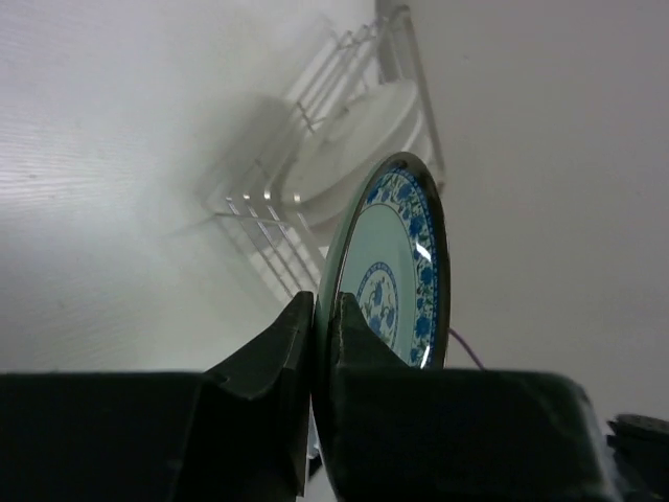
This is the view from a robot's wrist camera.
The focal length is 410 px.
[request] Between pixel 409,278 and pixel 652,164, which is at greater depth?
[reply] Pixel 652,164
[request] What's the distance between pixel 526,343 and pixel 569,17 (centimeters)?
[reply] About 55.9 cm
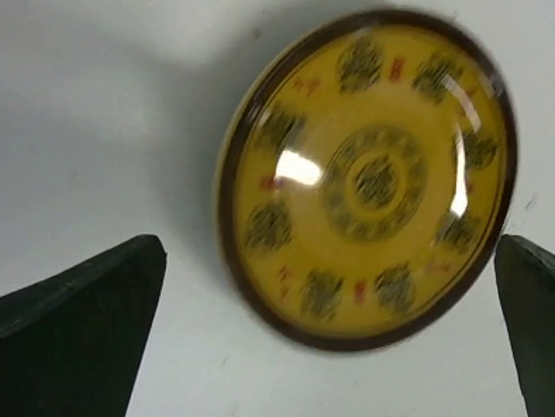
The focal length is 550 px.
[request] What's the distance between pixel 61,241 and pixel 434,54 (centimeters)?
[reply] About 16.4 cm
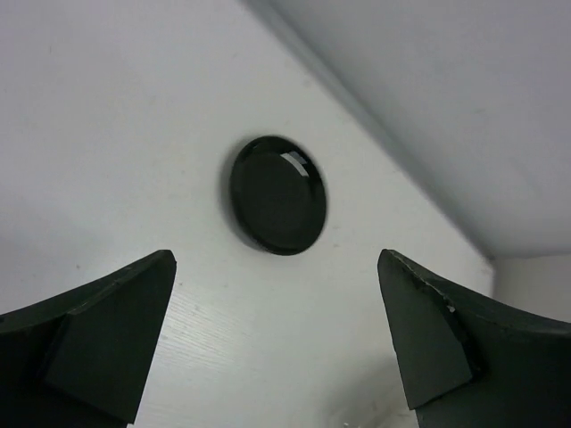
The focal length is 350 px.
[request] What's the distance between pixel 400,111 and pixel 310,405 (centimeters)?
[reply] About 47.8 cm
